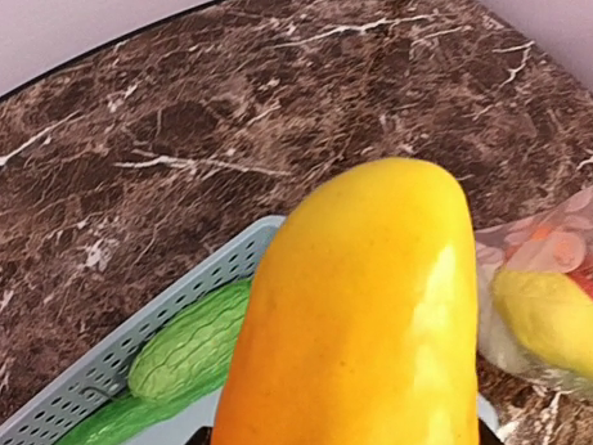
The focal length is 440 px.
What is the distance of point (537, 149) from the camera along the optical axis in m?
0.486

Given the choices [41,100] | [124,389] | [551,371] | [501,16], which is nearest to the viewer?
[551,371]

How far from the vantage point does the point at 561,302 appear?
238 millimetres

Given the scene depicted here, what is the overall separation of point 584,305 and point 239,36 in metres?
0.467

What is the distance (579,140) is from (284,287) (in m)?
0.589

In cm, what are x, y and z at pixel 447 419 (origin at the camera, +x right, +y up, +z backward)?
(2.5, -3.4, -6.8)

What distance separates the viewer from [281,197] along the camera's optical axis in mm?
401

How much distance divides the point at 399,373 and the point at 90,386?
0.803 ft

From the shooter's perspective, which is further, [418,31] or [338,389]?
[418,31]

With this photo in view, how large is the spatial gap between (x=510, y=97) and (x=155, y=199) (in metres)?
0.462

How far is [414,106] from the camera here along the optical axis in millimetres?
487

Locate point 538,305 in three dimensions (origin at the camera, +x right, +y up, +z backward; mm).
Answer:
(152, -54, -246)

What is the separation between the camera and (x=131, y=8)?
0.476m

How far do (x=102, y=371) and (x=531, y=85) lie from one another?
0.622 metres

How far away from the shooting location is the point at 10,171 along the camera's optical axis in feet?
1.231

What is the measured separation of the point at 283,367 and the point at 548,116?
1.938 feet

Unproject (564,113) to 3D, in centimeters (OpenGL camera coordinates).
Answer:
(37.8, 15.4, -53.3)

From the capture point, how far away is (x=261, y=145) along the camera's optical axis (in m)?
0.427

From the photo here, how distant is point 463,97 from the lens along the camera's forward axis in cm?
51.0

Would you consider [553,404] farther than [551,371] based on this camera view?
Yes

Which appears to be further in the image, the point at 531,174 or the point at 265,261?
the point at 531,174

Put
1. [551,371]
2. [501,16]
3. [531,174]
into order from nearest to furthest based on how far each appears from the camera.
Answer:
[551,371]
[531,174]
[501,16]

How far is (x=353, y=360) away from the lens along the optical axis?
0.071m
